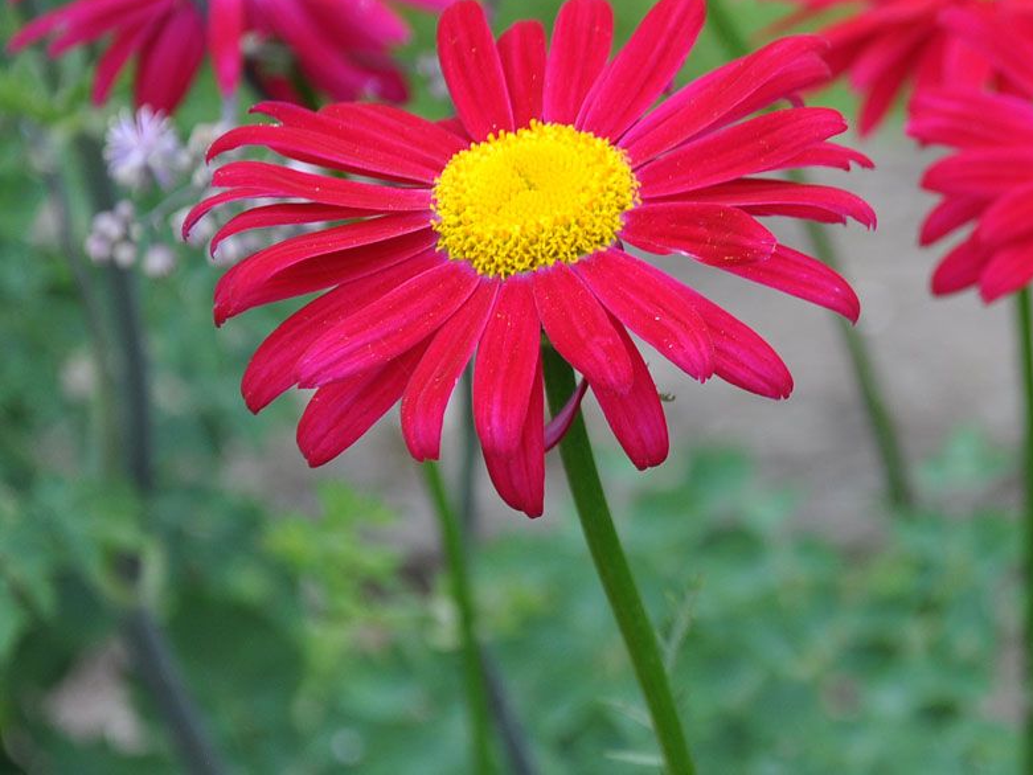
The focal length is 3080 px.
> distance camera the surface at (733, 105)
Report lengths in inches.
12.5 inches
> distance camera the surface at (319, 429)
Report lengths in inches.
11.8 inches
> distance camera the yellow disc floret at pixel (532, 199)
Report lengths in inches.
12.4 inches
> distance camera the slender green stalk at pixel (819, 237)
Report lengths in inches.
18.6 inches
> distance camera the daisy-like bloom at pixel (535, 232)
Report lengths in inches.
12.3 inches
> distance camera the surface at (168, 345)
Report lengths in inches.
18.1 inches
